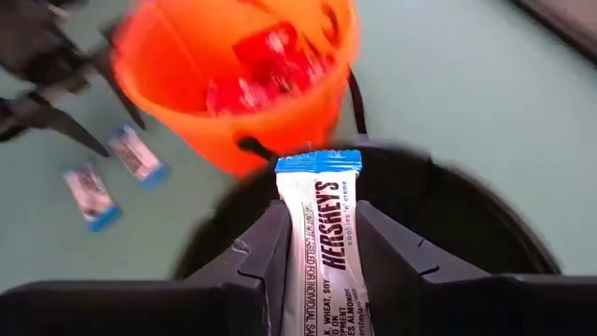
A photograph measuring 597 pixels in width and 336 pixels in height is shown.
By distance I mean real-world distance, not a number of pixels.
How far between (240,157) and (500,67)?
0.307m

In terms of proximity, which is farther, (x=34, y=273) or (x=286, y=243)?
(x=34, y=273)

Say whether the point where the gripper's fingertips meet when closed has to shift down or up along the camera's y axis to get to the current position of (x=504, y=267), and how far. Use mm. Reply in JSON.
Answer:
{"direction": "down", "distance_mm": 30}

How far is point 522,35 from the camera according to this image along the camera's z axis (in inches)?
13.88

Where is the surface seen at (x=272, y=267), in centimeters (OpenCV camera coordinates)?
(-0.6, 2.2, 6.6)

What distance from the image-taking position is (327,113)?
23.0 centimetres

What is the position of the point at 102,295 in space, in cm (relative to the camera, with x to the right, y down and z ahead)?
(-2.2, 1.4, 3.4)

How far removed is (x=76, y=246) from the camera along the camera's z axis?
0.311 metres

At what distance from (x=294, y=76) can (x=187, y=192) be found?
0.538 ft

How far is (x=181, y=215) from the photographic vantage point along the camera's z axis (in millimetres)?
311

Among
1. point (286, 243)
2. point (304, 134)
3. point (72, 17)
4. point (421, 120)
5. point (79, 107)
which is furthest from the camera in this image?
point (72, 17)

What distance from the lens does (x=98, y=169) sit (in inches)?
13.88

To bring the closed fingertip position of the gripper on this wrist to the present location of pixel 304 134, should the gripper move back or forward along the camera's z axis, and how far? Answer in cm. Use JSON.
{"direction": "forward", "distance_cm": 11.6}

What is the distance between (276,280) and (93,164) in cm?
37.1

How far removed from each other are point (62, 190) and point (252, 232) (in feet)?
1.224

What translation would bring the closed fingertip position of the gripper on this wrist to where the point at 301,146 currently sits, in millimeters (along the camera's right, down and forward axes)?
(-8, -34, 126)

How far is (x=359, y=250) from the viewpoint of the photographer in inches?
3.70

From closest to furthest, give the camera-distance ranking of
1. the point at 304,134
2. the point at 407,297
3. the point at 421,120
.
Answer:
the point at 407,297 → the point at 304,134 → the point at 421,120

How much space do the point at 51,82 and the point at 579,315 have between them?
0.392 meters

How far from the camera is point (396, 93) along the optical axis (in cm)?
34.2

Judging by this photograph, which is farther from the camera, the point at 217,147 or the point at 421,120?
the point at 421,120

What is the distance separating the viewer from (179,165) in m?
0.338

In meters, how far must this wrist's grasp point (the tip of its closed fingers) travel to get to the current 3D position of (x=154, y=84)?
0.210

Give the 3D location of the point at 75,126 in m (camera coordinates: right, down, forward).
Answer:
(-0.241, -0.043, 0.326)

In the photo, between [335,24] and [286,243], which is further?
[335,24]

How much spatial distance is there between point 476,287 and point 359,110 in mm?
305

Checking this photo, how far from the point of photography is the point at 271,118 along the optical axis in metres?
0.197
